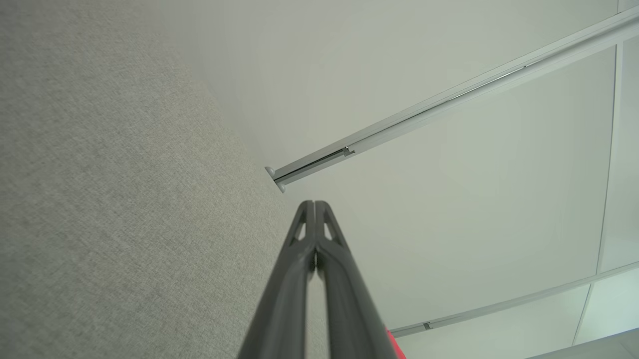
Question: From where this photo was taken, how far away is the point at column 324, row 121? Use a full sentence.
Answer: Measured from the camera, the point at column 324, row 121 is 71.8 centimetres away.

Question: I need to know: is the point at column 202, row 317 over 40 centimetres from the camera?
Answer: No.

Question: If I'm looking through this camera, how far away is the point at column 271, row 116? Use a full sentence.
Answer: The distance from the camera to the point at column 271, row 116 is 70.9 centimetres.

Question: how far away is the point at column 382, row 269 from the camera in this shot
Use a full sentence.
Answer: Relative to the camera, the point at column 382, row 269 sits at a depth of 101.6 centimetres.

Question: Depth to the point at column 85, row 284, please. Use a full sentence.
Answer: Judging by eye, the point at column 85, row 284 is 13.2 centimetres from the camera.

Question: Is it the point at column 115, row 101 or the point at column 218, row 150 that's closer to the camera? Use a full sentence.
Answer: From the camera's viewpoint, the closer of the point at column 115, row 101 and the point at column 218, row 150 is the point at column 115, row 101.

